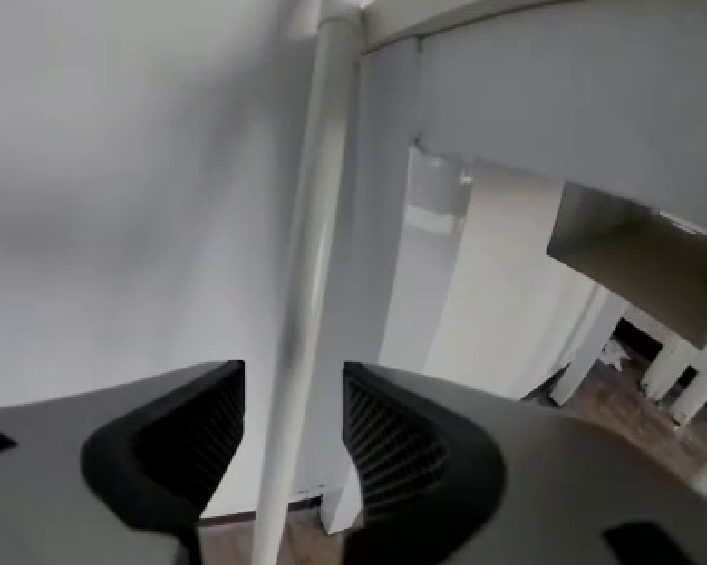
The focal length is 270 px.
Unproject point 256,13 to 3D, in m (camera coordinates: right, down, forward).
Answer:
(-0.052, -0.164, 0.113)

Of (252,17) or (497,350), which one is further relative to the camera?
(497,350)

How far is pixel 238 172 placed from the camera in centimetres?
16.3

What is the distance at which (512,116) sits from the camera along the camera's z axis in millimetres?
76

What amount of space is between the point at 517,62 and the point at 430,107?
0.045 metres

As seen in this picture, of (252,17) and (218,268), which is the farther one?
(218,268)

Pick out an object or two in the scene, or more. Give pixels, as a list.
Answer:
- handle (314,227)

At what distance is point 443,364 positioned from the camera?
0.409m

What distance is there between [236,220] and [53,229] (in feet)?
0.456

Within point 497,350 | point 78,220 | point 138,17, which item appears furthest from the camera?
point 497,350

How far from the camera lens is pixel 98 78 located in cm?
9.1

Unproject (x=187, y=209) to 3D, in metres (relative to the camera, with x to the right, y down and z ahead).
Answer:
(-0.113, -0.048, 0.161)

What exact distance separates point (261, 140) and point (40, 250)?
0.189 m

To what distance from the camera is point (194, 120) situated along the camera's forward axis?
133 millimetres

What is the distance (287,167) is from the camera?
0.575ft

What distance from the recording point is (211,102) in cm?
13.2

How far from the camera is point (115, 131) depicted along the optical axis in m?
0.113

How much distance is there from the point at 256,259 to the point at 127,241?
0.098 meters
